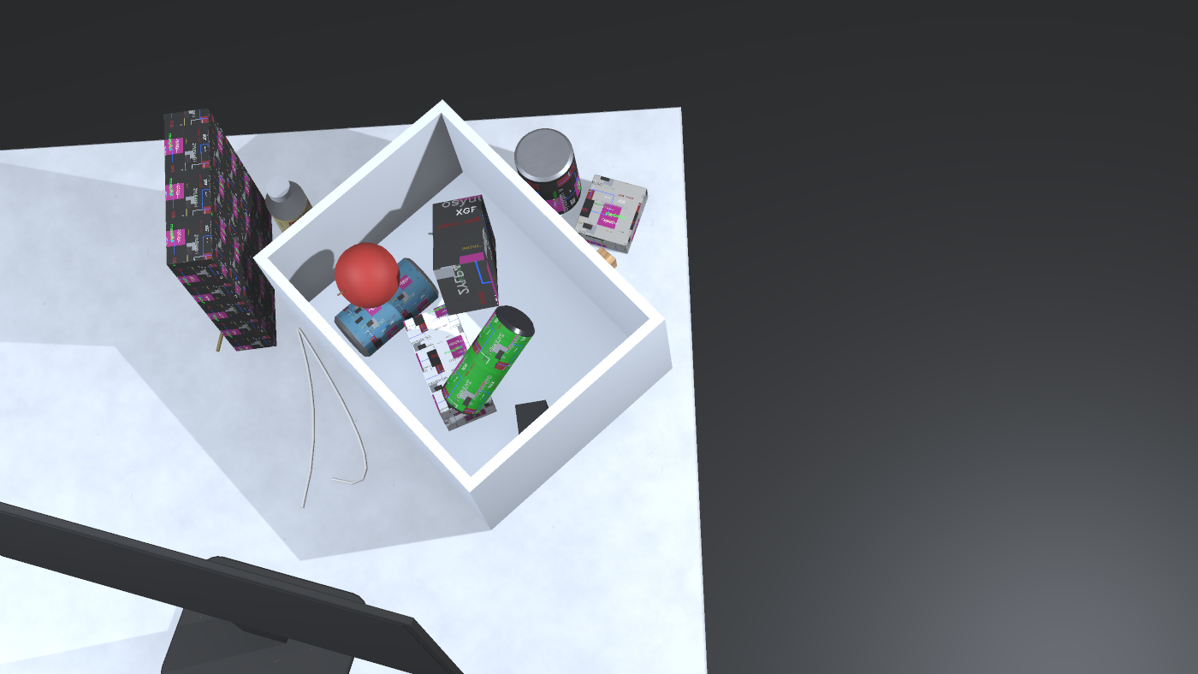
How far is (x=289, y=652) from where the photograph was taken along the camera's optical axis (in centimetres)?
214.4

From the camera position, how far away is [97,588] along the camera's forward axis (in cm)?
220.3

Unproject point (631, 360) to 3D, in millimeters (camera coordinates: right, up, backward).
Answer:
(37, -27, -2099)

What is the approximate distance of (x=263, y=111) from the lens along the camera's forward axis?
3.151 m

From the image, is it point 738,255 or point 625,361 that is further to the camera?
point 738,255

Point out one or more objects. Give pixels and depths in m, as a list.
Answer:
- can (390,314): 2.230 m

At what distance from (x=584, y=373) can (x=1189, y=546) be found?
107.8cm

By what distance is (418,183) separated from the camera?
228.8cm

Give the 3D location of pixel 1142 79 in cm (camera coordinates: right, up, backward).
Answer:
(91.1, 43.2, -302.3)

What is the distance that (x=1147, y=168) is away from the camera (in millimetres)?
2966

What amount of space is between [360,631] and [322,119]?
60.43 inches

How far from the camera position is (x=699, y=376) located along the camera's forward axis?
290.8 cm

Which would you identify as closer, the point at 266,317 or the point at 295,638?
the point at 295,638

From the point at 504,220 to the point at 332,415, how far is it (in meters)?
0.333

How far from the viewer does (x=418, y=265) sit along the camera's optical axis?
91.07 inches

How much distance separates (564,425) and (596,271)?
7.37 inches

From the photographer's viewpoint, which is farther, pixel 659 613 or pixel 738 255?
pixel 738 255

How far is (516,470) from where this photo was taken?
2.087 m
